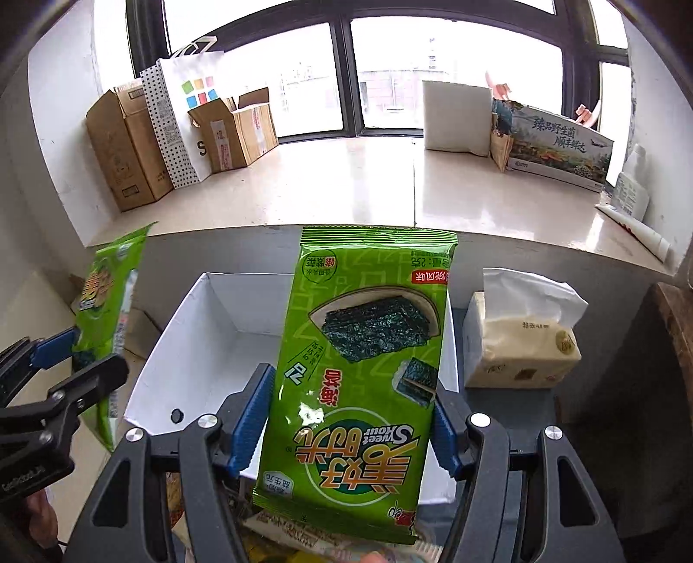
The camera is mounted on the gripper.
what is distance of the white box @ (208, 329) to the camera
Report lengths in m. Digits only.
0.320

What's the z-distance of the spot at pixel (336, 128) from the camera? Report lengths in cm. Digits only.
72.9

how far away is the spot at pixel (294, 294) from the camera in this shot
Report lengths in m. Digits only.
0.122

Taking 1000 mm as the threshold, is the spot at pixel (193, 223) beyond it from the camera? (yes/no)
no

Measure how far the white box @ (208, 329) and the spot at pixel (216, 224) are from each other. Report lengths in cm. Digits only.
17.4

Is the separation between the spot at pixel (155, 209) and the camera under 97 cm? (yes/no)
yes

